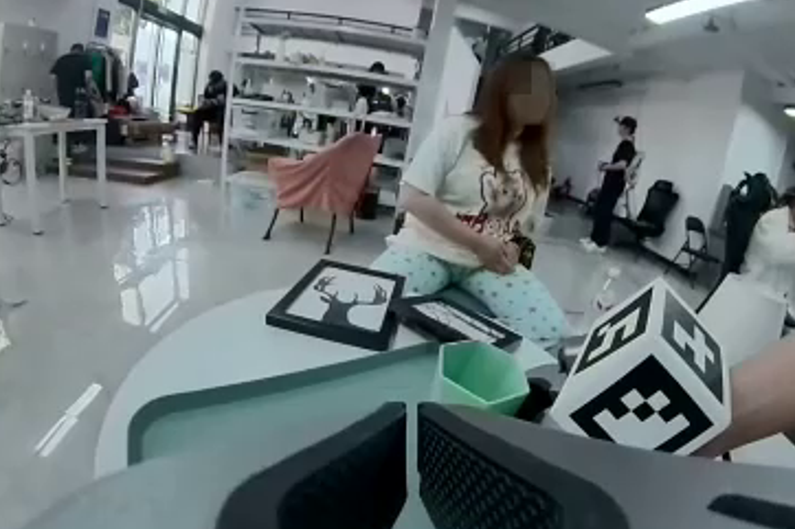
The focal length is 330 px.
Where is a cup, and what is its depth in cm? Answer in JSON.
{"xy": [482, 374], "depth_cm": 25.3}
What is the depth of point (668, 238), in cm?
386.0
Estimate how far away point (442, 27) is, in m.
3.184
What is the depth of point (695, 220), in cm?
328.2
